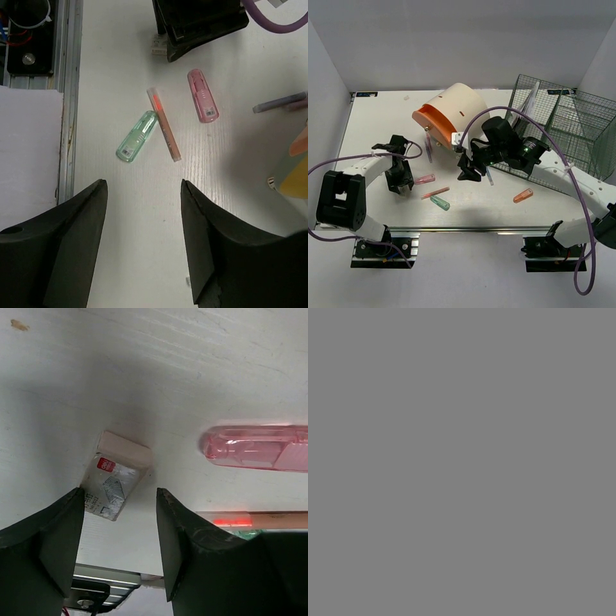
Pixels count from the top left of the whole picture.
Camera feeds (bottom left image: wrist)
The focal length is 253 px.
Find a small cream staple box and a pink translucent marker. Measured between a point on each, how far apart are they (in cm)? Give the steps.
Small cream staple box: at (113, 476), depth ≈ 13.5 cm
Pink translucent marker: at (274, 448), depth ≈ 12.7 cm
Gap in the image plane ≈ 8.4 cm
Depth gap = 13.5 - 12.7 = 0.8 cm
Total distance = sqrt(gap in the image plane^2 + depth gap^2) = sqrt(8.4^2 + 0.8^2) = 8.4 cm
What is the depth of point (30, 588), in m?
0.070
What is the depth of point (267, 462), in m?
0.134
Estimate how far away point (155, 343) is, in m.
0.102
